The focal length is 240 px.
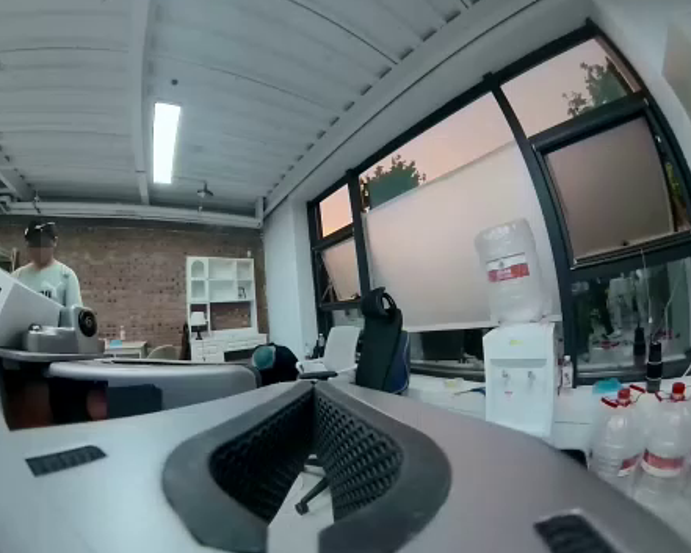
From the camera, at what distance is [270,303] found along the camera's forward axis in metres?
3.72

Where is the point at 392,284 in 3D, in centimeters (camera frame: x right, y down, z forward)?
(47.2, 7.9, 235.6)

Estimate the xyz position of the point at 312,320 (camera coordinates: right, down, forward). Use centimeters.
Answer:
(-44.4, 60.1, 315.6)

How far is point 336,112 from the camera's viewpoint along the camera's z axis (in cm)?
210.5

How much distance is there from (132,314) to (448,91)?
449.3 cm

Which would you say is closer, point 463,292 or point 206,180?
point 463,292

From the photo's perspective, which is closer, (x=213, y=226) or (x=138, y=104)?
(x=138, y=104)

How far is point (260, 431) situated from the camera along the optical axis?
0.226 ft

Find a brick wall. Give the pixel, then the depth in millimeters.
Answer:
(121, 287), 2491 millimeters

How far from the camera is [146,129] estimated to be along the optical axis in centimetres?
160.8

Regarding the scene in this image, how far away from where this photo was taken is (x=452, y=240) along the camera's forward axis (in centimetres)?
185.1

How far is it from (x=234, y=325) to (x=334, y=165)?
269.9 centimetres

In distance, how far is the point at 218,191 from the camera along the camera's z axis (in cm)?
318.1

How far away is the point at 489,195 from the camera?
1582 millimetres

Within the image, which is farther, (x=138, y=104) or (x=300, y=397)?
(x=138, y=104)

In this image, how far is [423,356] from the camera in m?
2.40

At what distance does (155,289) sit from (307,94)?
3209 millimetres

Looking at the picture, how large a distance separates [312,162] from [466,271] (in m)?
2.07
